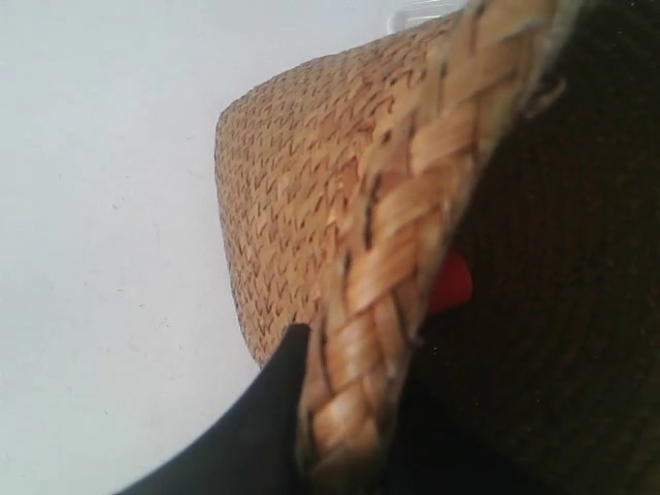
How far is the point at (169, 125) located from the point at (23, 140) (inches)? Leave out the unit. 3.9
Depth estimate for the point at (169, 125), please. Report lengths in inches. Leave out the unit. 15.4
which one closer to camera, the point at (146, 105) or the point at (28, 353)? point at (28, 353)
